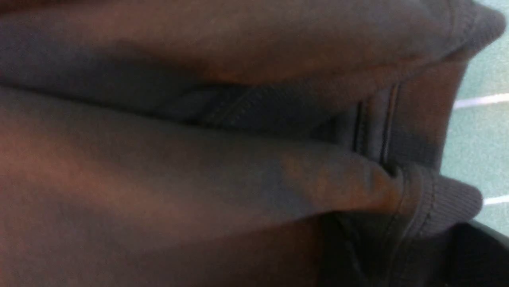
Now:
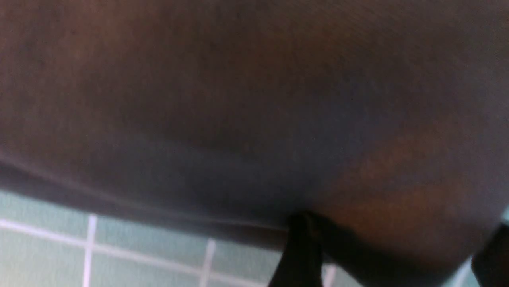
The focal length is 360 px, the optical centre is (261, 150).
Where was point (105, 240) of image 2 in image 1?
out of view
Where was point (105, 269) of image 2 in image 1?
out of view
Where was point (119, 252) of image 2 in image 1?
out of view
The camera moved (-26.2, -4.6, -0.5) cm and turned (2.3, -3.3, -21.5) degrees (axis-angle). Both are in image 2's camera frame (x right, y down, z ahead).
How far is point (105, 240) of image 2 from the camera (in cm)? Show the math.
Same point in image 1: out of view, so can't triangulate
Depth by eye ≈ 14.0 cm
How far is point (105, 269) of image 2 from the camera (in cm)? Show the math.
Same point in image 1: out of view, so can't triangulate
Depth by eye ≈ 14.4 cm
